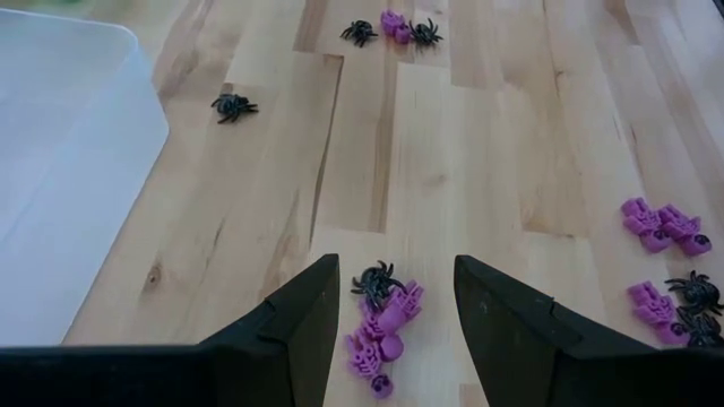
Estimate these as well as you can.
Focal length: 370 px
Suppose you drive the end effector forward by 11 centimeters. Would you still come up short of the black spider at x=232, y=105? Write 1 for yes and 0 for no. 1
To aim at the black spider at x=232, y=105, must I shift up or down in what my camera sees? up
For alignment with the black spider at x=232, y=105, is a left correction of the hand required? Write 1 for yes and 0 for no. 1
